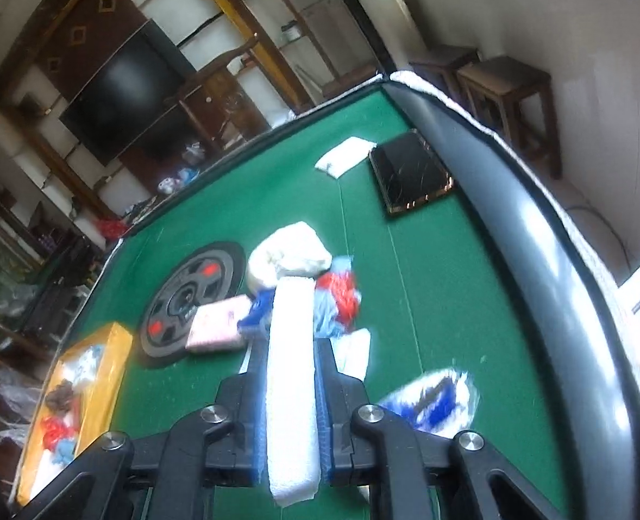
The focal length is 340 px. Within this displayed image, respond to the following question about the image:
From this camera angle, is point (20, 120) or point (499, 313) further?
point (20, 120)

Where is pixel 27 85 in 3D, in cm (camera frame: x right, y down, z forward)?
(-257.6, -163.4, 183.5)

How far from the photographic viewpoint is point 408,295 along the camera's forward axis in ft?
0.885

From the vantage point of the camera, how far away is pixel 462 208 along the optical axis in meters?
0.301

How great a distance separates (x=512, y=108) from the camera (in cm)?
93.0

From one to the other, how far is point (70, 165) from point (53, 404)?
301.5 cm

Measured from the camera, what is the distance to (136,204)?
2831 mm

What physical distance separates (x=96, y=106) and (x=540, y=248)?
2.937 meters

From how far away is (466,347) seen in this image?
21.3 cm

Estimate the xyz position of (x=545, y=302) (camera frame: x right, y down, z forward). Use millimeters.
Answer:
(157, 28, 193)

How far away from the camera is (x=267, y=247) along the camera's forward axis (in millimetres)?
349

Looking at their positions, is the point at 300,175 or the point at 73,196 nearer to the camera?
the point at 300,175

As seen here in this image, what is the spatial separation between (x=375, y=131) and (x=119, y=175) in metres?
2.899

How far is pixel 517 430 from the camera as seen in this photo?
0.511 ft

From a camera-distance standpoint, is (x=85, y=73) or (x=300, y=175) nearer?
(x=300, y=175)

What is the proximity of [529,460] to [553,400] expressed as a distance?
39mm

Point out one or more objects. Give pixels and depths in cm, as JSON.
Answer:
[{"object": "white paper", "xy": [340, 156], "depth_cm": 49.2}, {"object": "black phone", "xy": [414, 175], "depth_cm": 36.0}, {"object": "green table", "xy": [435, 311], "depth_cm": 24.6}, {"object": "white foam block", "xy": [293, 387], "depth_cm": 8.6}]

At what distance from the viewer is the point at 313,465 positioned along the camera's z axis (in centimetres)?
6.9
